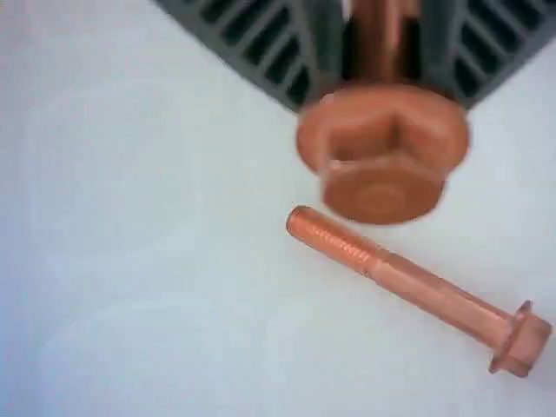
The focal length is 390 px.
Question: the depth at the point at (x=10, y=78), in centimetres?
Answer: 21.6

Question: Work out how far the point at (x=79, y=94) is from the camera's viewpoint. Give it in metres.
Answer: 0.223

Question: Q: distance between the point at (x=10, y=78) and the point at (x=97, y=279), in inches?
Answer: 4.8

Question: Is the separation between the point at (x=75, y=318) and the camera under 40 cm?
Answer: Yes

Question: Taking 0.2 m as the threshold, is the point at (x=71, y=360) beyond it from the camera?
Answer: Yes

